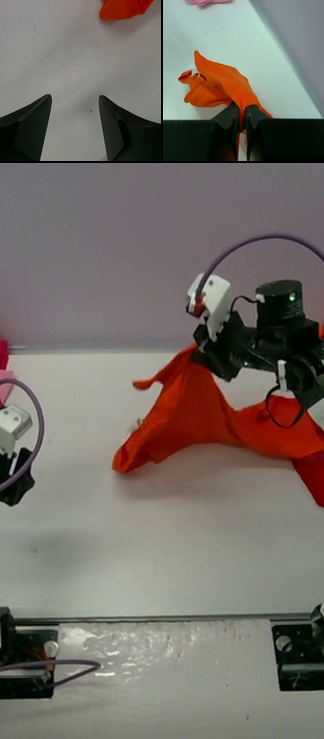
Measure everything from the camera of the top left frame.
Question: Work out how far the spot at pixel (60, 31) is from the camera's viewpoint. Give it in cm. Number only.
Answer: 35.5

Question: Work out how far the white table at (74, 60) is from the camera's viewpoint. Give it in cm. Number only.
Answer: 35.2

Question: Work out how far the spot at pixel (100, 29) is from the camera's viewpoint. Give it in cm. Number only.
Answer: 35.0

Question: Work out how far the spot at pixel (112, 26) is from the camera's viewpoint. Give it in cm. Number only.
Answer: 34.9

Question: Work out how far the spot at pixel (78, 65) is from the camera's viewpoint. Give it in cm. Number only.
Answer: 35.1

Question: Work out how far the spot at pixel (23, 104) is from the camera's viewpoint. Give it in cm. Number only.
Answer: 35.7

